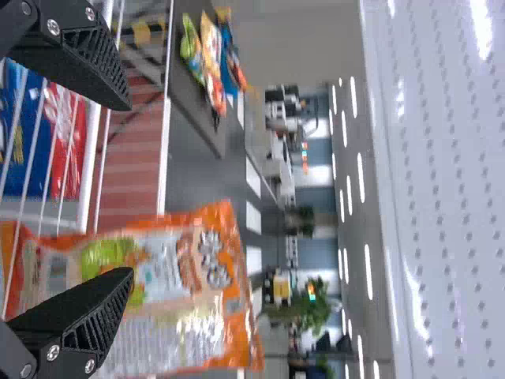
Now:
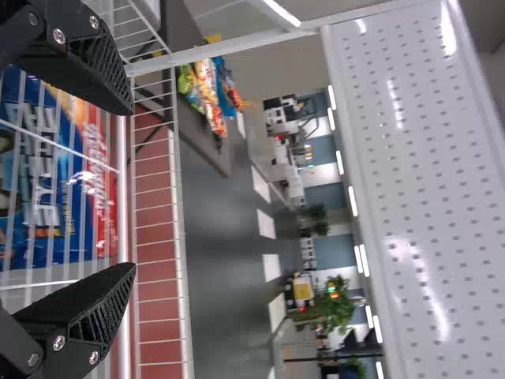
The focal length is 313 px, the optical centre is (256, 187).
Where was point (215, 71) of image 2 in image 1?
[221, 43]
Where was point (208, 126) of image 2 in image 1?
[207, 99]
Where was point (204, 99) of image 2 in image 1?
[206, 69]
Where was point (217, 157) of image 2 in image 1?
[213, 135]
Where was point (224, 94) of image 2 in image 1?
[228, 69]
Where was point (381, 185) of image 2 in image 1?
[409, 149]
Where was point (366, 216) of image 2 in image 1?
[387, 183]
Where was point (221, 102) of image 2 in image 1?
[224, 76]
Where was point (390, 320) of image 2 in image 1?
[404, 312]
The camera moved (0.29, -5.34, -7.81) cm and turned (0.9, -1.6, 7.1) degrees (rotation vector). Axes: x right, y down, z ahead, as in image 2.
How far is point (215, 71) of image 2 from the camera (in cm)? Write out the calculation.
In image 1: (221, 43)
Lens distortion: small
Without the rotation = (221, 43) rotated by (-0.9, 1.6, -7.1) degrees = (213, 54)
Parallax in y = 54 - 71 = -17 px
Pixels from centre = 54 - 187 = -133 px
Depth = (focal length * move down - pixels from centre * move ahead) / parallax = (313 * (-5.34) - (-133) * (-7.81)) / (-17) = (-1671.42 - 1038.73) / (-17) = -2710.15 / (-17) = 159.4 cm
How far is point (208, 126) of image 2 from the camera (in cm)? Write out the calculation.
In image 1: (207, 99)
Lens distortion: small
Without the rotation = (207, 99) rotated by (-0.9, 1.6, -7.1) degrees = (206, 111)
Parallax in y = 111 - 126 = -15 px
Pixels from centre = 111 - 187 = -76 px
Depth = (focal length * move down - pixels from centre * move ahead) / parallax = (313 * (-5.34) - (-76) * (-7.81)) / (-15) = (-1671.42 - 593.56) / (-15) = -2264.98 / (-15) = 151.0 cm
